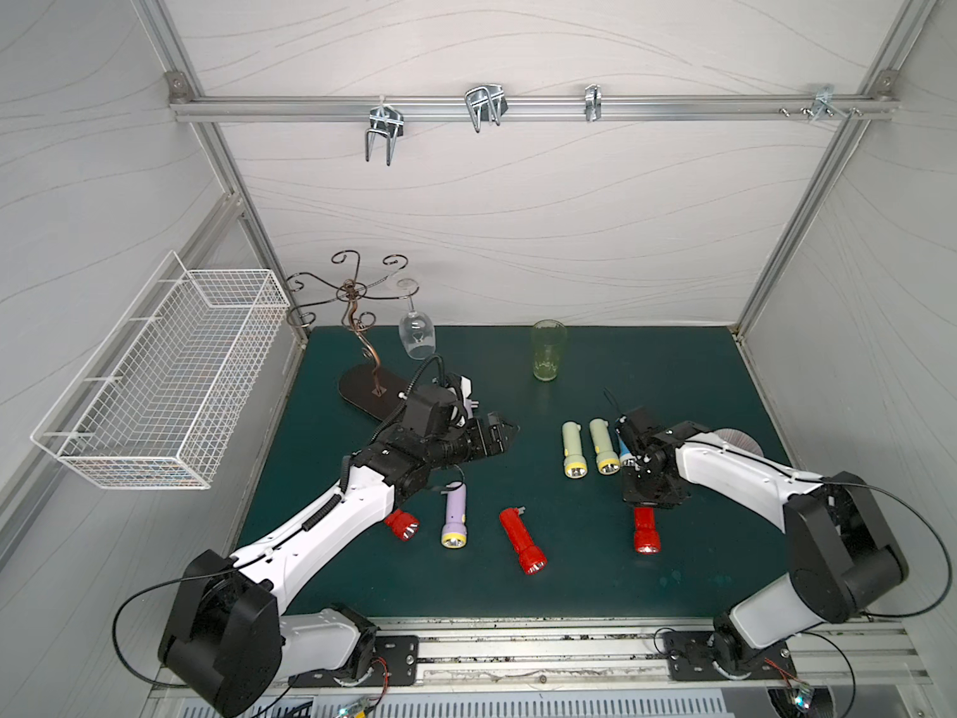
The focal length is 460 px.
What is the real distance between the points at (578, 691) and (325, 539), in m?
0.514
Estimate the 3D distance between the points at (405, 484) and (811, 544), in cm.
45.1
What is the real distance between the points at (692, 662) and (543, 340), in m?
0.667
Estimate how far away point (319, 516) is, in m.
0.489
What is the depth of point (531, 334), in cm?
104.9
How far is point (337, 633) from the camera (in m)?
0.601
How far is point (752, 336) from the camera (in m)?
1.251
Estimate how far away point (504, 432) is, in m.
0.780
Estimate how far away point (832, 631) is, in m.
0.796
